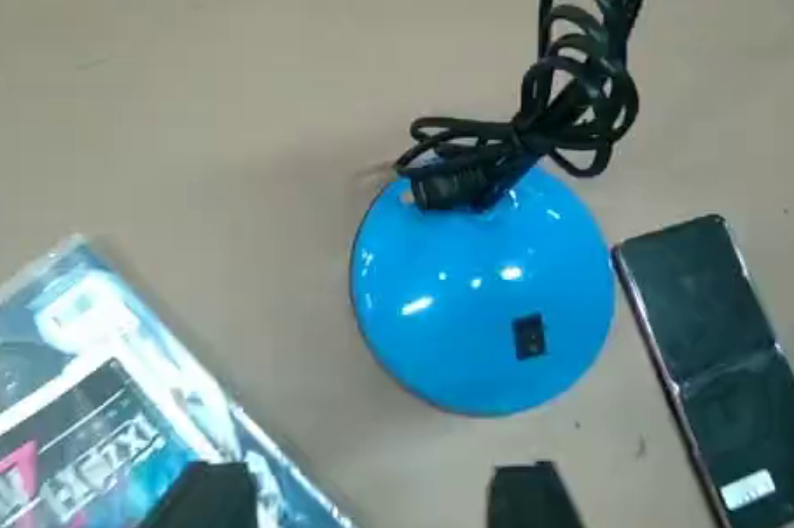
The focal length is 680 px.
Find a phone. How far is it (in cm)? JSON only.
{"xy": [751, 432], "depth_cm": 35.7}
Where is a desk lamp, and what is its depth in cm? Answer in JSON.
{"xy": [478, 266], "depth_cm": 35.3}
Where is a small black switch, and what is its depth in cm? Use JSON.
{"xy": [525, 327], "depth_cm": 31.4}
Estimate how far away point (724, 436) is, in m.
0.354
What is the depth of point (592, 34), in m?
0.196
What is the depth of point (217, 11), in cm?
36.1
